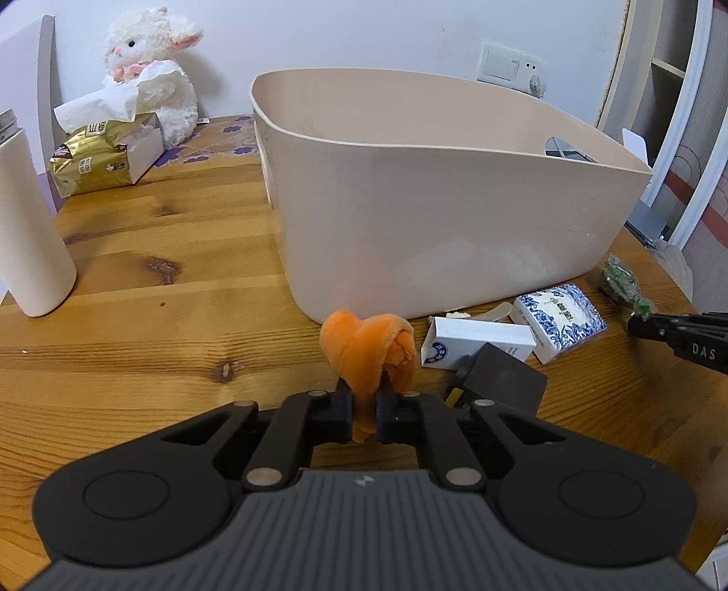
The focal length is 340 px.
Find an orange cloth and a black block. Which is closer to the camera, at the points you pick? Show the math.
Orange cloth: at (366, 350), depth ~ 12.1 cm
Black block: at (501, 387), depth ~ 14.6 cm
Comparison: 12.1 < 14.6
Answer: orange cloth
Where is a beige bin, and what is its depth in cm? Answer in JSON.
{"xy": [455, 227], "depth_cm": 14.6}
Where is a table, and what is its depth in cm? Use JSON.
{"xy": [137, 364], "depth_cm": 16.5}
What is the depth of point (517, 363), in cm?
15.7
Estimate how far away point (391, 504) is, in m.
0.052
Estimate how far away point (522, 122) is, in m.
0.315
